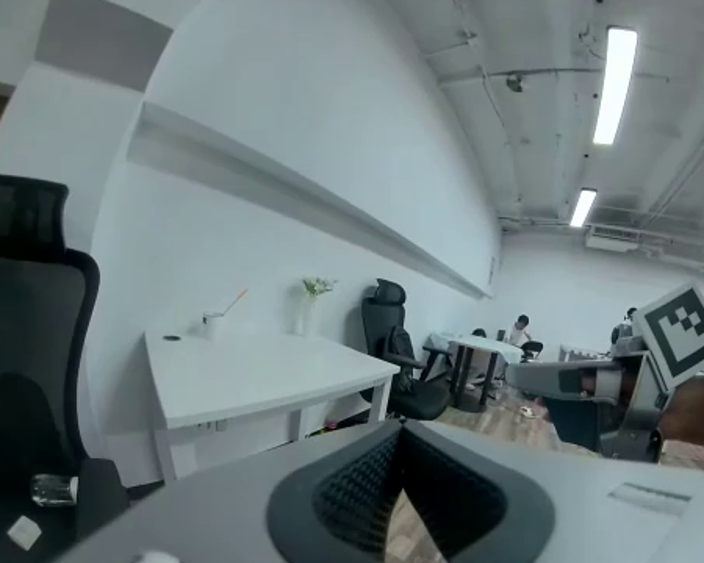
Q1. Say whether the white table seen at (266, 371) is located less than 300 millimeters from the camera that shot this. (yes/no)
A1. No

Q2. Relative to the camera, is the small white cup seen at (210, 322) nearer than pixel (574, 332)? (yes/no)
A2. Yes

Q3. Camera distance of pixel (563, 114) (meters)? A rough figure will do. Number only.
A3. 1.71

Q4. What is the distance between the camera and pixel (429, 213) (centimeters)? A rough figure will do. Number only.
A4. 192

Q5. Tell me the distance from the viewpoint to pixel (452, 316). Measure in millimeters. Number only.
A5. 3143

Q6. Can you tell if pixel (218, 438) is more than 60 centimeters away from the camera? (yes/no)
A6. Yes

